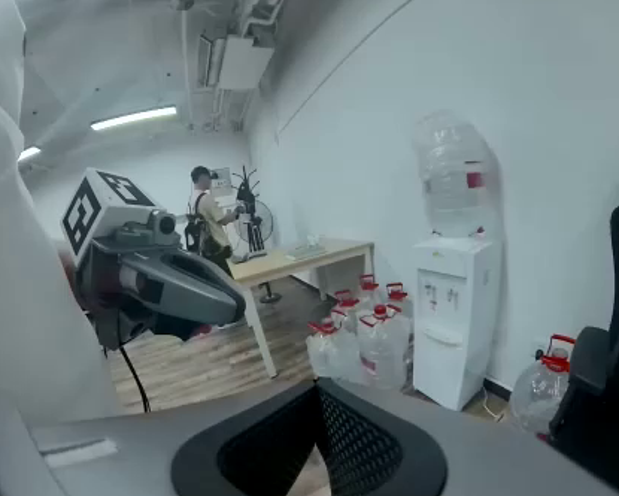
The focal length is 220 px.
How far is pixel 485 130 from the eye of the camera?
0.773 metres

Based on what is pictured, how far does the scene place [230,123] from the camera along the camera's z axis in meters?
4.332

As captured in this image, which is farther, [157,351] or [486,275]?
[157,351]

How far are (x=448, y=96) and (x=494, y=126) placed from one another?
0.285 metres

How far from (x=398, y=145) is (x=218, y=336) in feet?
7.669

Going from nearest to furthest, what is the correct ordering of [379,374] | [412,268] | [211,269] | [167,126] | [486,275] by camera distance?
[211,269]
[486,275]
[379,374]
[412,268]
[167,126]

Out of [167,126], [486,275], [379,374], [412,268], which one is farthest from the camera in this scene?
[167,126]

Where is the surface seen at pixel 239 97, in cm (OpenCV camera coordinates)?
(-122.8, -263.9, 356.5)

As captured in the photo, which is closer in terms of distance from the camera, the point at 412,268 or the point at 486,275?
the point at 486,275

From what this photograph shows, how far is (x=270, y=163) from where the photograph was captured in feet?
11.389

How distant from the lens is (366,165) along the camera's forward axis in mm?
1556

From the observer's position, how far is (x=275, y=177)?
3393 millimetres

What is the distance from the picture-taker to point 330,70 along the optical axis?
1.652m

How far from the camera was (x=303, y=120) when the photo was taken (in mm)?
2255

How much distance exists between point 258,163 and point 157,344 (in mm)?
3346

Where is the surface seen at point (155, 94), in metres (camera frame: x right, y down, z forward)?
(-2.259, -2.303, 2.695)

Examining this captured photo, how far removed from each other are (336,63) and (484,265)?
71.24 inches

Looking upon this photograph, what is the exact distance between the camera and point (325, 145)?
6.500 ft

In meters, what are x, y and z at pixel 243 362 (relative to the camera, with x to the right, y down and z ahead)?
(-0.553, 0.933, 1.689)

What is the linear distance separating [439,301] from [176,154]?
15.900 feet

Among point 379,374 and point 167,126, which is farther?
point 167,126

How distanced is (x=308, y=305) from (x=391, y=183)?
5.682ft

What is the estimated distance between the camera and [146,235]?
0.581 ft
